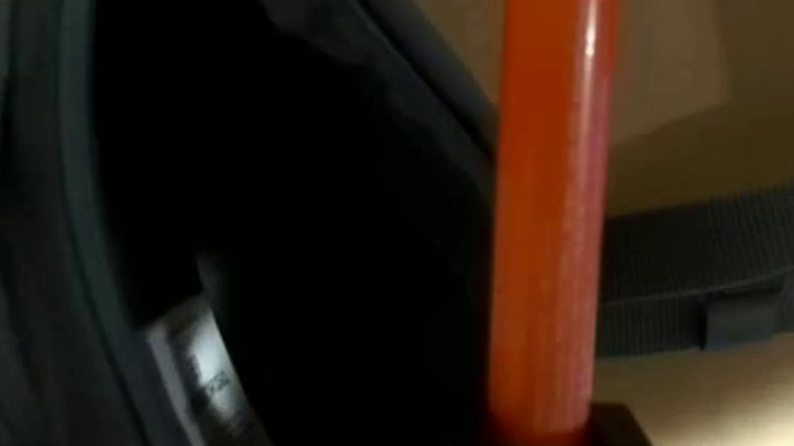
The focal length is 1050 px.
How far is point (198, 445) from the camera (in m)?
0.188
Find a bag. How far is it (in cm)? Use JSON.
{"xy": [22, 268], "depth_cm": 17.5}
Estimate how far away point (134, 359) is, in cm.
17.3
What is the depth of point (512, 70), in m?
0.145
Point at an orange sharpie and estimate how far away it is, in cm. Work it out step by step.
Location: (555, 181)
Opposite edges: (495, 221), (602, 228)
Apparent size = sqrt((602 - 495)**2 + (228 - 221)**2) = 107 px
Real size ~ 1.5 cm
Distance from the camera = focal length * real size / apparent size = 1050 * 1.5 / 107 = 14.7 cm
